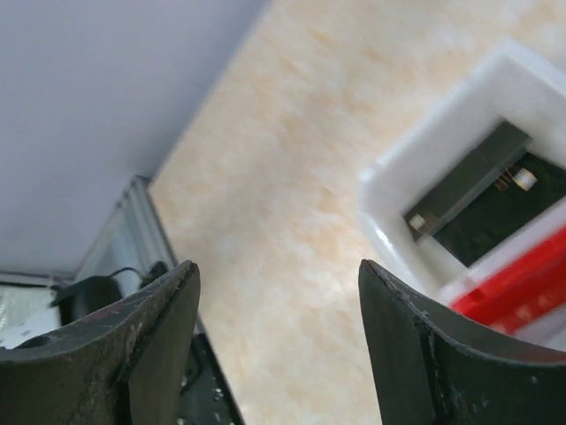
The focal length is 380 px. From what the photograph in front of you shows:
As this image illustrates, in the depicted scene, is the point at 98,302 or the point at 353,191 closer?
the point at 353,191

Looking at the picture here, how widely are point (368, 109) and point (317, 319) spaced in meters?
0.230

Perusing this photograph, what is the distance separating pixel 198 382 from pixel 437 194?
1.223ft

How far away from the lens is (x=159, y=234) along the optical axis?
2.079 feet

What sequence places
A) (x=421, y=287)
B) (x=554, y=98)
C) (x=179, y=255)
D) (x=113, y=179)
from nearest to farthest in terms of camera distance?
1. (x=554, y=98)
2. (x=421, y=287)
3. (x=179, y=255)
4. (x=113, y=179)

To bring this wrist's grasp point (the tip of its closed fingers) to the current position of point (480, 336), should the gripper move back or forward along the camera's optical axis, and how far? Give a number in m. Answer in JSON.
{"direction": "back", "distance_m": 0.072}

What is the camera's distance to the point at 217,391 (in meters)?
0.465

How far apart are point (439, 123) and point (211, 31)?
1.550 feet

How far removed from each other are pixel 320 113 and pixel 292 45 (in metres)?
0.129

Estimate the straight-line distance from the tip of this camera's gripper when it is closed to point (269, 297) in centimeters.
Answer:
30.7

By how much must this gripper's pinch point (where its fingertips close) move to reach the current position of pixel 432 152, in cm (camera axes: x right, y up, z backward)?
(11.9, 6.9, -15.1)

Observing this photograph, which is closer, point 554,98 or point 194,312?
point 194,312

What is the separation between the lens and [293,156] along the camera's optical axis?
0.473 m

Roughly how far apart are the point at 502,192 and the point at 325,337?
8.39 inches

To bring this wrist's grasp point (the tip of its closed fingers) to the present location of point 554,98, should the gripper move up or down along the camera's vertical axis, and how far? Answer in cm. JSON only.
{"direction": "up", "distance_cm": 9.5}

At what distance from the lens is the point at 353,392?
351mm

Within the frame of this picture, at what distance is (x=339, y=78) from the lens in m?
0.451

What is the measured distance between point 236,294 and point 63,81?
41.3 centimetres

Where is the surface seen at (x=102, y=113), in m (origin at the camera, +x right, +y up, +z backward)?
(-0.297, 0.162, -0.630)

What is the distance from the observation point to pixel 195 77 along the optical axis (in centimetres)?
66.4

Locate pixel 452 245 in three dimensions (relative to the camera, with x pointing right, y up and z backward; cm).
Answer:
(13.2, -2.6, -29.4)

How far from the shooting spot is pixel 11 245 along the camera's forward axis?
27.82 inches

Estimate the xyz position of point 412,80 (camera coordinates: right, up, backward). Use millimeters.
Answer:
(131, 134, -385)

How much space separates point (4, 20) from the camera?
1.624 feet

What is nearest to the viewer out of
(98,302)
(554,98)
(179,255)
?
(554,98)

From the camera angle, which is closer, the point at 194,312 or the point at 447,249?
the point at 194,312

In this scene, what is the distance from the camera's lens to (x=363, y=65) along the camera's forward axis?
1.412 feet
